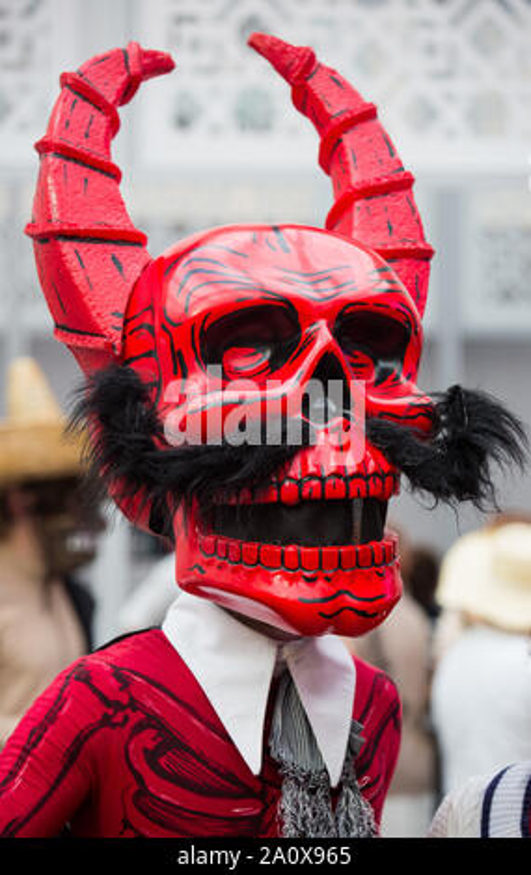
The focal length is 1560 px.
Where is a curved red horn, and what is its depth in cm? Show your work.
Position in the image: (90, 203)
Edges: (79, 360), (101, 54)
Apparent size = sqrt((101 - 79)**2 + (360 - 54)**2) = 307 px
Actual size ~ 35.6 cm
Depth = focal length * actual size / apparent size = 1560 * 35.6 / 307 = 180.9 cm
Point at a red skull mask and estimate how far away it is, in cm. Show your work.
Position in the image: (252, 343)
Edges: (135, 47), (358, 633)
Apparent size = sqrt((358 - 135)**2 + (633 - 47)**2) = 627 px
Actual size ~ 69.3 cm
Depth = focal length * actual size / apparent size = 1560 * 69.3 / 627 = 172.4 cm
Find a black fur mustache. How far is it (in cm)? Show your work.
Position in the image: (256, 466)
Edges: (88, 447), (524, 451)
Apparent size = sqrt((524 - 88)**2 + (451 - 447)**2) = 436 px
Actual size ~ 47.7 cm
Depth = focal length * actual size / apparent size = 1560 * 47.7 / 436 = 170.7 cm
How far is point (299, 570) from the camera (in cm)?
163.1
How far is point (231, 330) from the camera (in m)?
1.716
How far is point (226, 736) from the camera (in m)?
1.718
